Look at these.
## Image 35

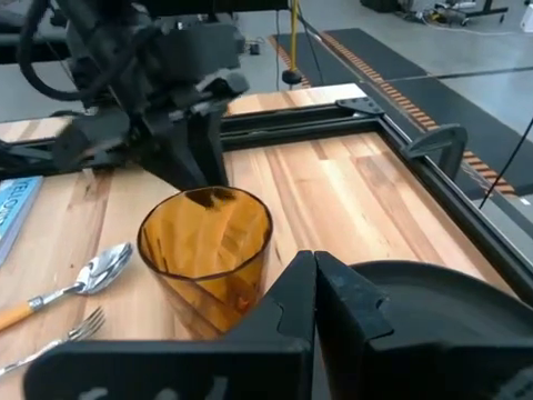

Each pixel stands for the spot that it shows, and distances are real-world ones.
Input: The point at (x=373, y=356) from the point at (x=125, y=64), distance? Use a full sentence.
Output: The estimated distance from the point at (x=125, y=64) to the point at (x=373, y=356) is 264 millimeters.
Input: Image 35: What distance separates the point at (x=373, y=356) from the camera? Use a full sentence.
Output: The camera sees the point at (x=373, y=356) at a depth of 59 millimeters.
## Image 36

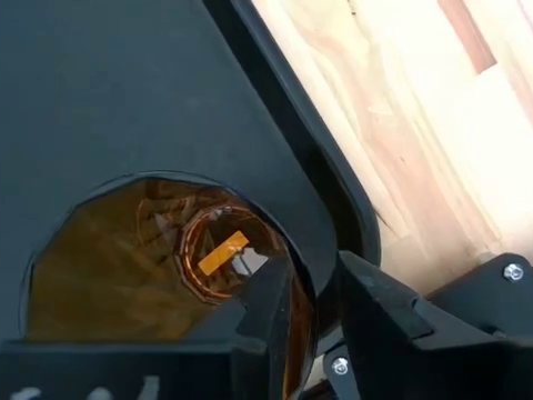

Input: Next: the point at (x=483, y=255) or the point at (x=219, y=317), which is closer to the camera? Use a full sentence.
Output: In the comparison between the point at (x=483, y=255) and the point at (x=219, y=317), the closer to the camera is the point at (x=219, y=317).
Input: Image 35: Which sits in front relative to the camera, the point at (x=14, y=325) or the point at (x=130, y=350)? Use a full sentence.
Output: Of the point at (x=14, y=325) and the point at (x=130, y=350), the lower depth value goes to the point at (x=130, y=350).
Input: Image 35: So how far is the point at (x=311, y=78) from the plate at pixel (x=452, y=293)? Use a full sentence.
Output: The estimated distance from the plate at pixel (x=452, y=293) to the point at (x=311, y=78) is 2751 millimeters.
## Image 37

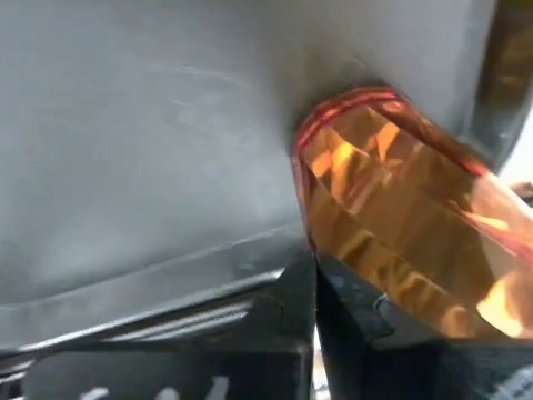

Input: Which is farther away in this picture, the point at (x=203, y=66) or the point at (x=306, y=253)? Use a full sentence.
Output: Comparing how far the point at (x=203, y=66) and the point at (x=306, y=253) are from the camera, the farther is the point at (x=203, y=66).
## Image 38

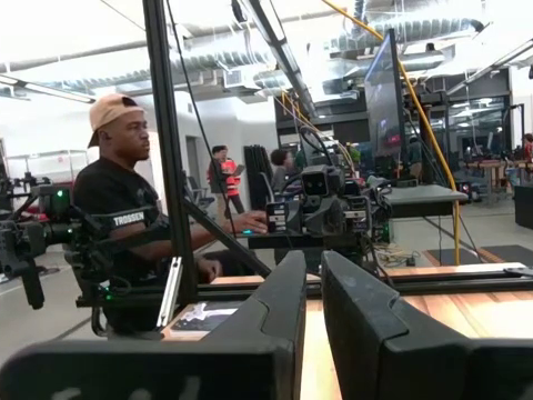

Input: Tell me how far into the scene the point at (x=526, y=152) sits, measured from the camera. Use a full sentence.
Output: The point at (x=526, y=152) has a depth from the camera of 4467 millimeters.
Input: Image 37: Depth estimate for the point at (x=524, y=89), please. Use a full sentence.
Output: The point at (x=524, y=89) sits 153 millimeters from the camera.
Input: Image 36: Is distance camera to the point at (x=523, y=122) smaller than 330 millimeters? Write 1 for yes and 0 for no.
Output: 1
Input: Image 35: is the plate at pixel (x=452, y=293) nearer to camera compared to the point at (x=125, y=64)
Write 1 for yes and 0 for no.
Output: 0
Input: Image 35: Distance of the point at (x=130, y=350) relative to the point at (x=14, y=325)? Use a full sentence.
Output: The point at (x=130, y=350) lies at a distance from the point at (x=14, y=325) of about 365 millimeters.
